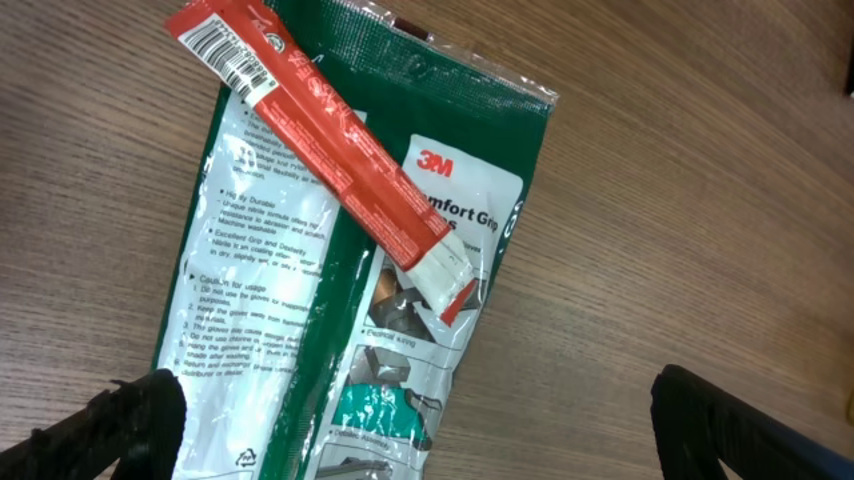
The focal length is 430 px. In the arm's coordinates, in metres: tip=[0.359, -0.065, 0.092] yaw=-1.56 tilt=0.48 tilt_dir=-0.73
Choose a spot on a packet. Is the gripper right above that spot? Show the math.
Packet: pixel (307, 344)
Going straight down, the gripper lands at: (351, 298)
Error right in the image ~ -0.018 m
Error up in the image ~ -0.019 m
Image right, in the arm's axes = (cos(yaw), sin(yaw)) = (cos(-1.56), sin(-1.56)) = (0.011, -1.000)
Image up, in the arm's axes = (-sin(yaw), cos(yaw)) = (1.000, 0.011)
Move = error right * image right + error up * image up = -0.018 * (0.011, -1.000) + (-0.019) * (1.000, 0.011) = (-0.019, 0.018) m
New position = tip + move = (0.359, -0.065) + (-0.019, 0.018) = (0.340, -0.047) m
Length of the move = sqrt((-0.019)**2 + 0.018**2) = 0.026 m
Lined up (within 0.02 m)? 0.026 >= 0.02, so no
